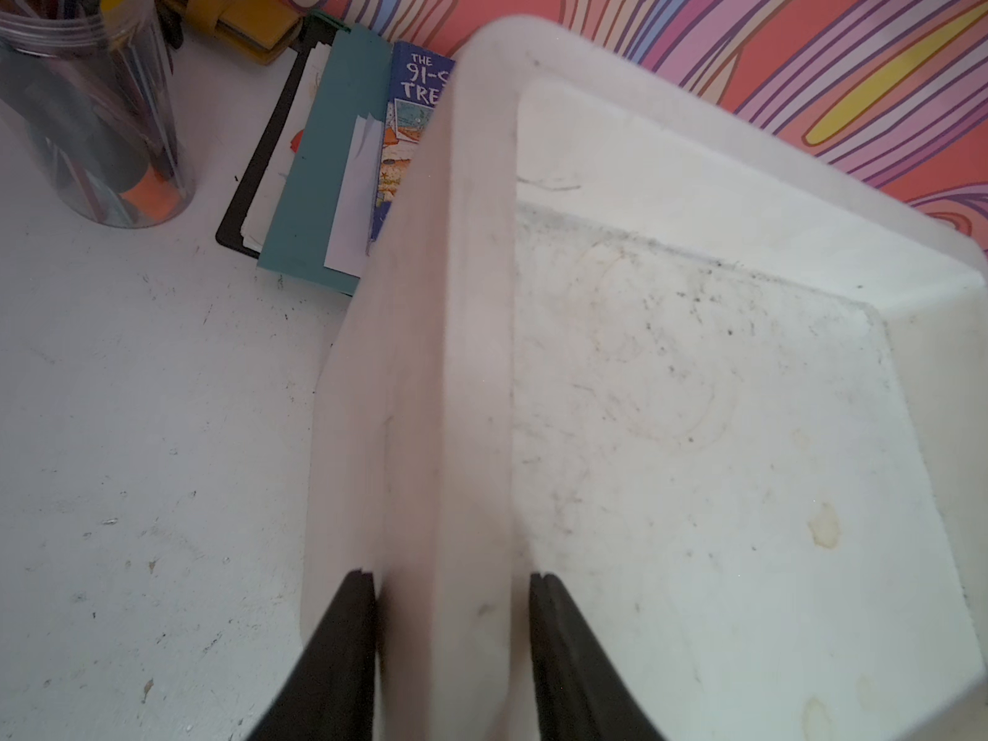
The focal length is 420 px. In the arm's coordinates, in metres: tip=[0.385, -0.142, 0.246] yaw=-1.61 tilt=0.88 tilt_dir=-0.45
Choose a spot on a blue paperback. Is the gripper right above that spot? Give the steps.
Blue paperback: at (417, 84)
Where the gripper would land: (324, 537)
Gap right in the picture ≈ 0.034 m
Gap up in the picture ≈ 0.353 m
Picture right, in the arm's axes = (cos(yaw), sin(yaw)) = (cos(-1.61), sin(-1.61)) = (-0.039, -0.999)
Picture up, in the arm's axes = (-sin(yaw), cos(yaw)) = (0.999, -0.039)
Move = gap right · picture right + gap up · picture up = 0.034 · (-0.039, -0.999) + 0.353 · (0.999, -0.039) = (0.351, -0.048) m
Target = tip + move = (0.385, -0.142) + (0.351, -0.048) = (0.736, -0.190) m
Length of the move = √(0.351² + (-0.048)²) = 0.354 m
Lined up (within 0.02 m)? 0.354 ≥ 0.02, so no
